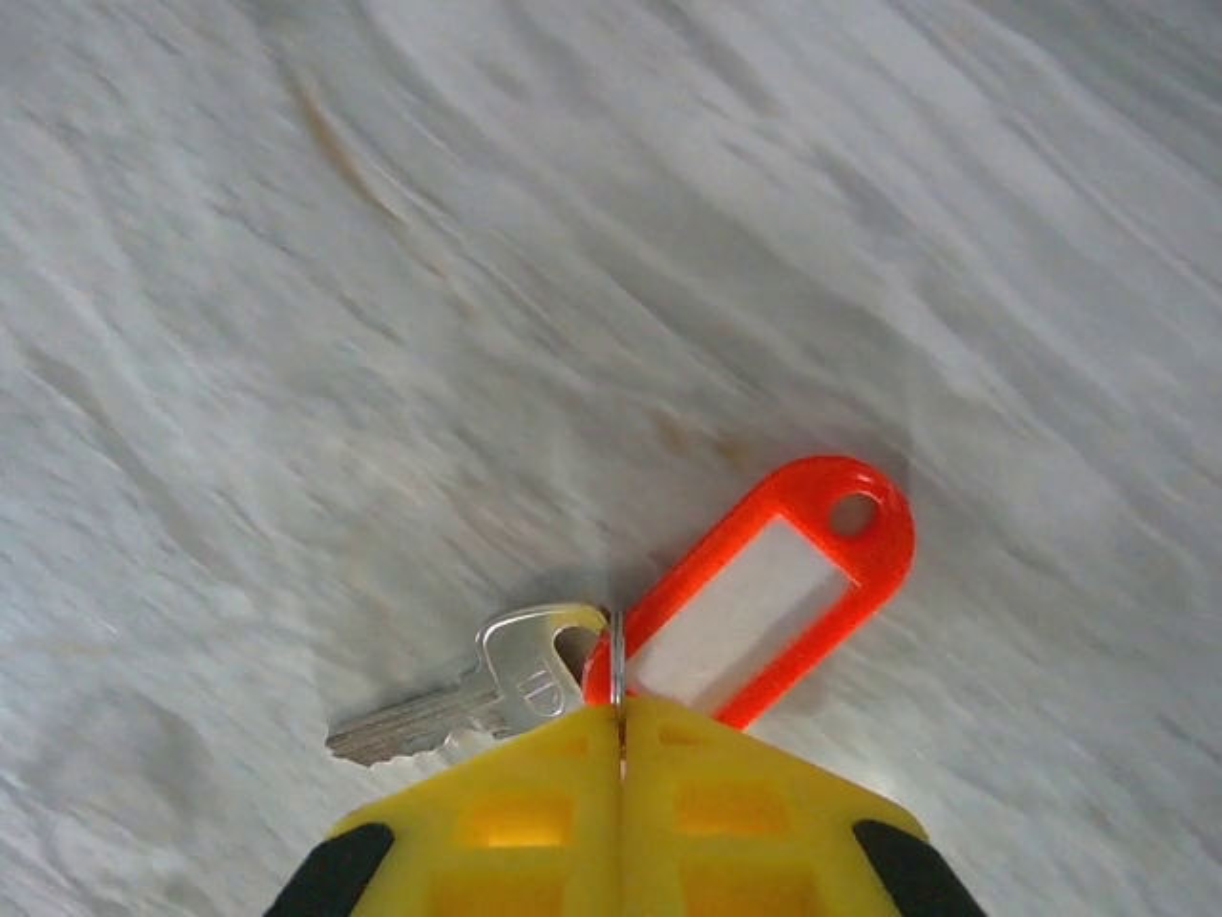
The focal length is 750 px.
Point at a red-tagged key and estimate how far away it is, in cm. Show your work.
Location: (787, 574)
Edge pixels: (709, 532), (826, 654)
Apparent size = √((826 − 709)² + (654 − 532)²) = 169 px
Real size ≈ 2.1 cm
Distance = focal length × real size / apparent size = 750 × 2.1 / 169 = 9.3 cm
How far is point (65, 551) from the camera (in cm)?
11.8
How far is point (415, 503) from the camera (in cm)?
10.3
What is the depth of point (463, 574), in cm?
10.4
